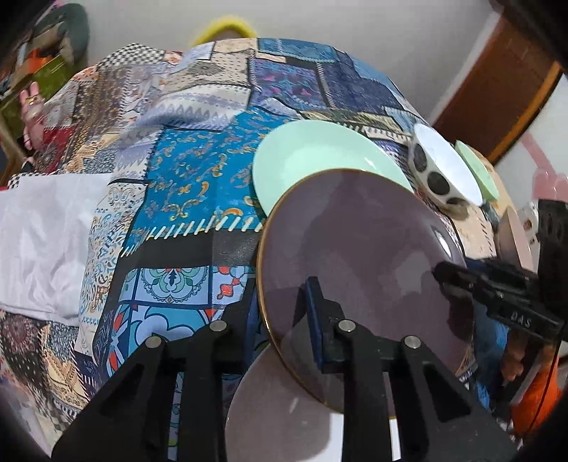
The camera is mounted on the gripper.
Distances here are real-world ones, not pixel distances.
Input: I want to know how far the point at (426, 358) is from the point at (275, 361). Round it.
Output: 8 centimetres
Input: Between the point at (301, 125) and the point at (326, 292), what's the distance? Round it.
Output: 18 centimetres
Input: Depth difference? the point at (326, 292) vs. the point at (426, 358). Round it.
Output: 8 centimetres
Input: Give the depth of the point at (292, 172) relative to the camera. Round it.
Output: 20 centimetres
